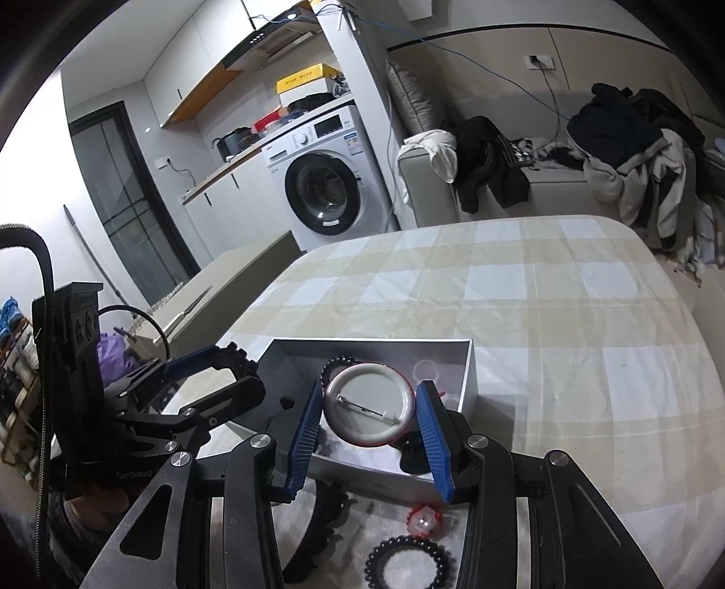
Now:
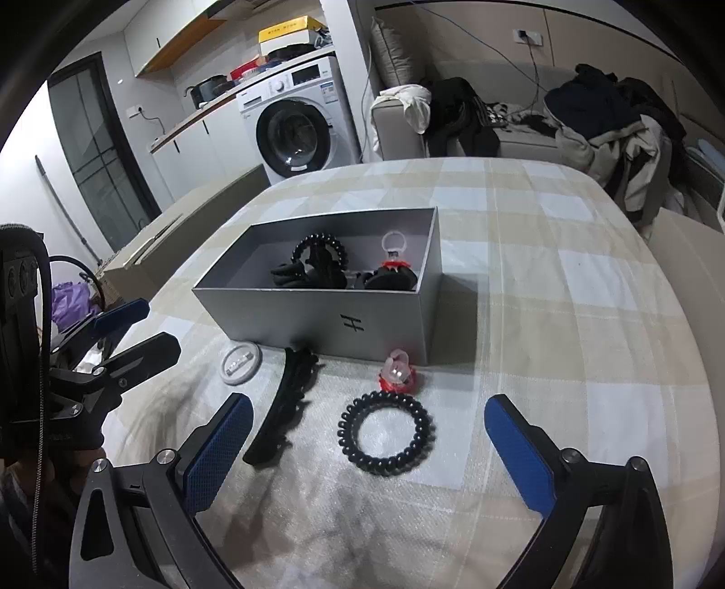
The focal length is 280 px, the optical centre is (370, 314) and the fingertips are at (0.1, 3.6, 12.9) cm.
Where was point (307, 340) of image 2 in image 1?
[338, 478]
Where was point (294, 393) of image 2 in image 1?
[325, 527]
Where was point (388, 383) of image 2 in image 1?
[414, 532]
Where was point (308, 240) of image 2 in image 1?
[335, 361]
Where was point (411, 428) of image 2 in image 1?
[433, 570]
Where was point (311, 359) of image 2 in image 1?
[341, 497]
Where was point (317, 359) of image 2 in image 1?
[347, 496]
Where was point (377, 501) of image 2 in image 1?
out of view
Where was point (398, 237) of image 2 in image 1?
[430, 366]
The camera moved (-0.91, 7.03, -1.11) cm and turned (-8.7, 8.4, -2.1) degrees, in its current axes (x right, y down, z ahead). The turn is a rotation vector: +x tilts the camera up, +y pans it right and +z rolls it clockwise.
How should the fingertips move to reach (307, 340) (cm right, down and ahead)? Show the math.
In image 1: (338, 478)
Lens distortion: too large to triangulate
Estimated depth ≈ 19.3 cm
Right of the camera = (x - centre x) · depth / focal length = (307 - 370) · 19.3 / 280 = -4.3 cm
Down from the camera = (y - centre y) · depth / focal length = (340 - 314) · 19.3 / 280 = 1.8 cm
Offset = (right, down, depth) - fingertips = (-4.3, 1.8, 19.3) - (0.1, 3.6, 12.9) = (-4.4, -1.8, 6.4) cm
Would the fingertips close on that exact spot? no
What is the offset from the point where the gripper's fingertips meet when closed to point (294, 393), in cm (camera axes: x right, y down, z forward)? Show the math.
In image 1: (325, 527)
Lens distortion: too large to triangulate
Estimated depth ≈ 17.3 cm
Right of the camera ≈ -5.0 cm
Down from the camera ≈ 5.2 cm
Offset = (right, down, depth) - fingertips = (-5.0, 5.2, 17.3) - (0.1, 3.6, 12.9) = (-5.1, 1.6, 4.4) cm
Would the fingertips close on that exact spot? no
